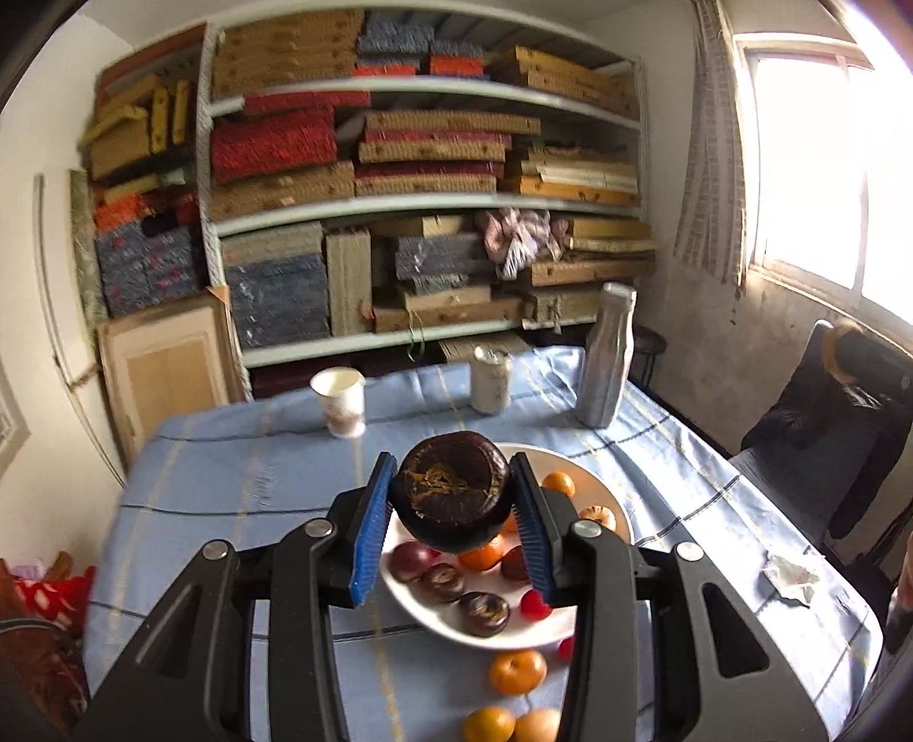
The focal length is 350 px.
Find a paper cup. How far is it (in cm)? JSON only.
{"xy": [340, 400], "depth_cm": 46.2}
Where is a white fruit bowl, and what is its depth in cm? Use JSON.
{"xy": [600, 486], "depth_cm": 36.2}
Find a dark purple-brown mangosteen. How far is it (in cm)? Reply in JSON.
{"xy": [451, 500], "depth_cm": 10.2}
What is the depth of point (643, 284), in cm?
158.9
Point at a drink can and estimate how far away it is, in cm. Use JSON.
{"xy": [491, 380], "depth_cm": 51.8}
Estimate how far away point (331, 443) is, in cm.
48.6
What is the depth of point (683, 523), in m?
0.316
